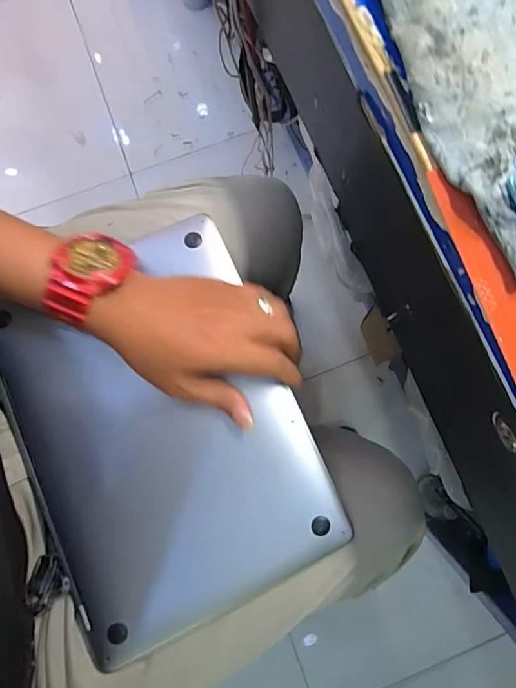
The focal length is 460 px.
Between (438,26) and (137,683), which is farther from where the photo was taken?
(137,683)

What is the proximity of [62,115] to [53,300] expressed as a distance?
1.65 meters

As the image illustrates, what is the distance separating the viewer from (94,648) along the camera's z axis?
37.4 cm

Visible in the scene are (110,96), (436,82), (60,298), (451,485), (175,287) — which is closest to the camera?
(436,82)

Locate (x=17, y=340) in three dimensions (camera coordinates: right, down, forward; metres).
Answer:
(-0.193, -0.008, 0.409)

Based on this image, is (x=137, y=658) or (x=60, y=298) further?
(x=137, y=658)

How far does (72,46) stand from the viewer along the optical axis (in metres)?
1.46

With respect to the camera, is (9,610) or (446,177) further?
(9,610)

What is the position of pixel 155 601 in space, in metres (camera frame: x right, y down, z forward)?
(-0.073, 0.192, 0.380)

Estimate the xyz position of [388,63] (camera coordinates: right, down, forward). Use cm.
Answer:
(7.4, -15.8, 23.7)

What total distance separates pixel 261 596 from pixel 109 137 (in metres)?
1.74

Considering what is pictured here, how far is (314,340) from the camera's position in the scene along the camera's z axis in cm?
104.2

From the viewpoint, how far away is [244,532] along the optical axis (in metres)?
0.38

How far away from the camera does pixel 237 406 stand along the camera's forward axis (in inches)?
14.40

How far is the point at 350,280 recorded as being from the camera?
666 millimetres

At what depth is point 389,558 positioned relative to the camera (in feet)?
1.35

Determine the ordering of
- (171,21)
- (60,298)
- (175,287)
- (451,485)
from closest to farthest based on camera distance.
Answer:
(60,298)
(175,287)
(451,485)
(171,21)

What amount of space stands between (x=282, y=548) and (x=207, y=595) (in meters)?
0.07

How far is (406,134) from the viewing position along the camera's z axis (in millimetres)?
237

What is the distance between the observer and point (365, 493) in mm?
391

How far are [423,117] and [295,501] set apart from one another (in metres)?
0.29

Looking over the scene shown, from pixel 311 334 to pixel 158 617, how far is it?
736mm

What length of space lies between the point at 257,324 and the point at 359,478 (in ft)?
0.53
